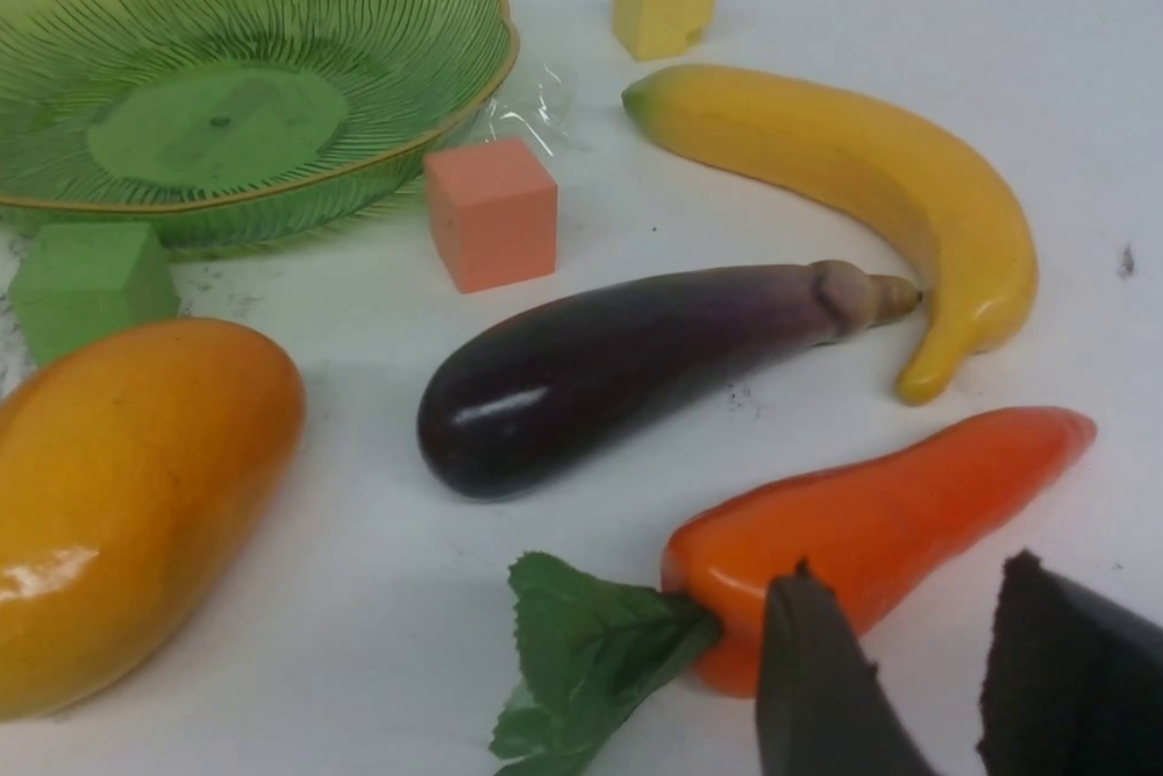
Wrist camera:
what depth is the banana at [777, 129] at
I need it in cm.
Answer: 37.6 centimeters or so.
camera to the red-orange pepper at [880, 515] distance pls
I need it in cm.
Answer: Somewhere near 23.9 centimeters.
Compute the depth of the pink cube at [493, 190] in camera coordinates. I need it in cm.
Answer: Its depth is about 33.4 centimeters.
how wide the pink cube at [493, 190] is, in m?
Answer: Around 0.044 meters across.
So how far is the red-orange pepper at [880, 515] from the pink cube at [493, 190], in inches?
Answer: My estimate is 6.3 inches.
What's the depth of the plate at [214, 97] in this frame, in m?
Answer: 0.460 meters from the camera.
